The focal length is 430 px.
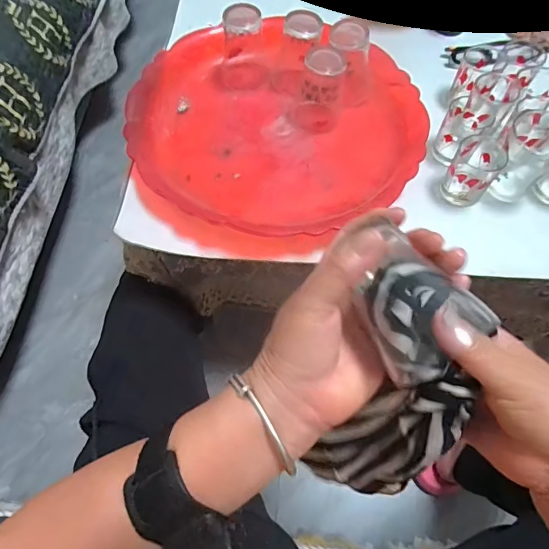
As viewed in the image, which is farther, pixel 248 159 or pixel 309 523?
pixel 309 523

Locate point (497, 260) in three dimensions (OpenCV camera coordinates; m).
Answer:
(0.238, -0.015, 0.456)

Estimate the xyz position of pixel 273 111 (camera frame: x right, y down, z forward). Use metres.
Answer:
(-0.002, -0.213, 0.557)

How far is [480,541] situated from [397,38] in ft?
2.191

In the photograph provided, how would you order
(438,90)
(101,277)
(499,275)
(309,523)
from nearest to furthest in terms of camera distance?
(499,275) → (438,90) → (309,523) → (101,277)

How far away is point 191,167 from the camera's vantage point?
19.77 inches

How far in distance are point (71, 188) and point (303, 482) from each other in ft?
3.001

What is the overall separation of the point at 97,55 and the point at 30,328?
0.692 meters

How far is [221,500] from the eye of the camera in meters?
0.246

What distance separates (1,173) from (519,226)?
0.778 meters

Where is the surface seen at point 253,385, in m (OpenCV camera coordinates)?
(-0.012, 0.064, 0.248)

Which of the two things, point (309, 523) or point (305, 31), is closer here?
point (305, 31)

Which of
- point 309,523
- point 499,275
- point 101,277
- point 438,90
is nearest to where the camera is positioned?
point 499,275

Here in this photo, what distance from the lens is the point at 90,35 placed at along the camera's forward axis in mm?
1039

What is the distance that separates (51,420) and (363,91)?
32.73 inches

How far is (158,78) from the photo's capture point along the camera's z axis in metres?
0.564

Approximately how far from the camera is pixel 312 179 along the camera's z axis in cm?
50.2

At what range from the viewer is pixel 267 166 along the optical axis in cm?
51.2

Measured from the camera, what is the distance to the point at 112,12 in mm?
1179

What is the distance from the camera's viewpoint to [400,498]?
809mm

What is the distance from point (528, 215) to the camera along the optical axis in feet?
1.609

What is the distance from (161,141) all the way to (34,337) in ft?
2.089

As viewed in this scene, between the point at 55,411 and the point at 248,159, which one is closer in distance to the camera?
the point at 248,159
